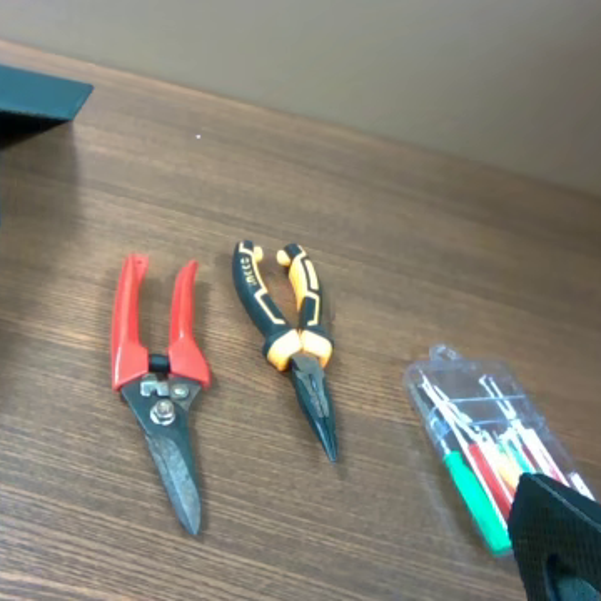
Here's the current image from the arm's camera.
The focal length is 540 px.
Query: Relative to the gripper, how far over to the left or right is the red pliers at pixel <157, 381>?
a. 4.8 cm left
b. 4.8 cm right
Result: a. 4.8 cm left
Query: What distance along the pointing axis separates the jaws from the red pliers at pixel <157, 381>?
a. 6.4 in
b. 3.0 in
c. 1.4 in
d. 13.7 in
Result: a. 6.4 in
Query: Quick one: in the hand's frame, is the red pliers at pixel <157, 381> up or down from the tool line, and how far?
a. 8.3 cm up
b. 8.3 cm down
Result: b. 8.3 cm down
